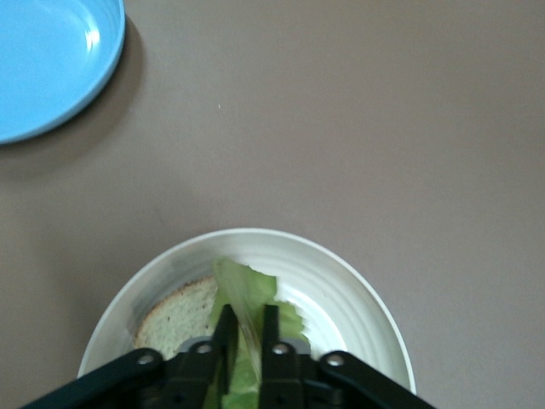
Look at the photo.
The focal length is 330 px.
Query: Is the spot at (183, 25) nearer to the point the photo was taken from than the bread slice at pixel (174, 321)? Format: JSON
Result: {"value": false}
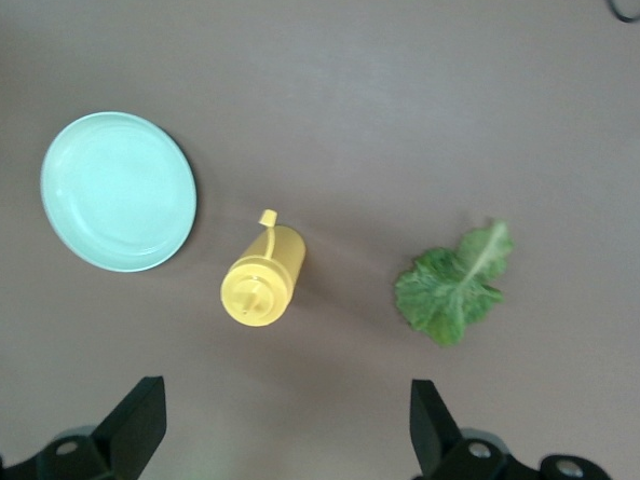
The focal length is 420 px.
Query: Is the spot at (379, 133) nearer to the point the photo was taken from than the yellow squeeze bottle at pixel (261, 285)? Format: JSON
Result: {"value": false}
